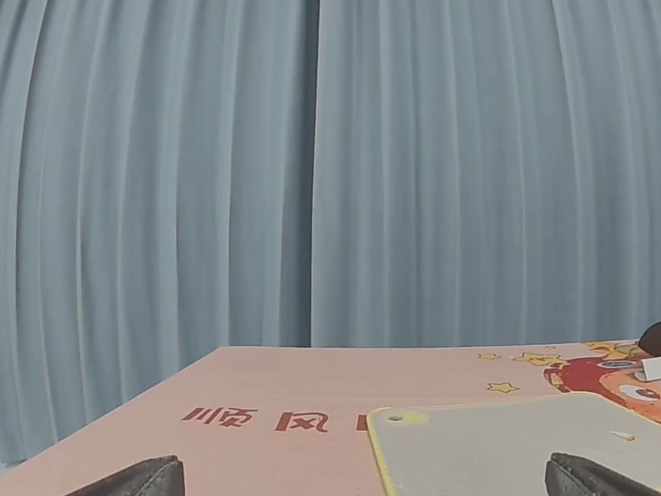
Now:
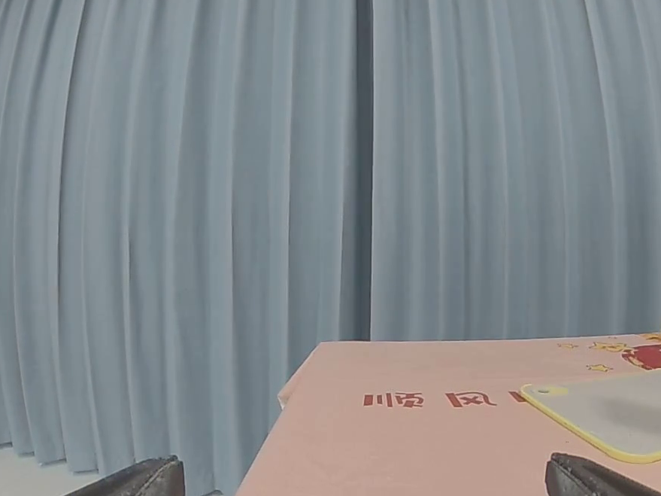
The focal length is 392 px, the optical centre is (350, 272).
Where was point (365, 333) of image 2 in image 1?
[305, 334]
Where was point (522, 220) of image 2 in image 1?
[475, 216]
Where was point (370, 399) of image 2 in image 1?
[198, 414]
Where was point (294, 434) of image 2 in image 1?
[83, 442]
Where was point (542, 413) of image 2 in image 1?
[370, 449]
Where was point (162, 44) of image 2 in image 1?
[116, 44]
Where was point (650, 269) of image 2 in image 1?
[621, 265]
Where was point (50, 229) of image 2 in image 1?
[10, 231]
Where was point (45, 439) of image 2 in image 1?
[7, 439]
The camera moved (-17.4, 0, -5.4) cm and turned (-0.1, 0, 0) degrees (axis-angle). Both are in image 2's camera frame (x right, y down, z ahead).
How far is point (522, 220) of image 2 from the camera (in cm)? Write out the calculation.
Match in image 1: (475, 216)
Lens distortion: too large to triangulate
Depth by eye ≈ 117.9 cm
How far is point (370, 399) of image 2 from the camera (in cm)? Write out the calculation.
Match in image 1: (198, 414)
Lens distortion: too large to triangulate
Depth by eye ≈ 41.9 cm
